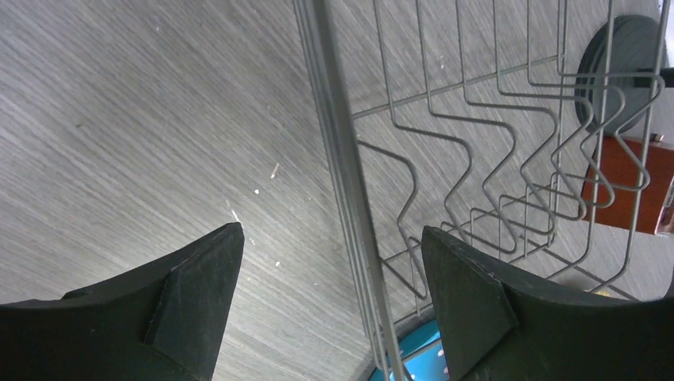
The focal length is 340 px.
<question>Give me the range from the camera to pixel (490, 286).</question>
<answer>8.3 centimeters.</answer>
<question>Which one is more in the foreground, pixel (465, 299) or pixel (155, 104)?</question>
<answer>Pixel (465, 299).</answer>
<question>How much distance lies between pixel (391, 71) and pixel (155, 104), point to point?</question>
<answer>15.0 centimeters.</answer>
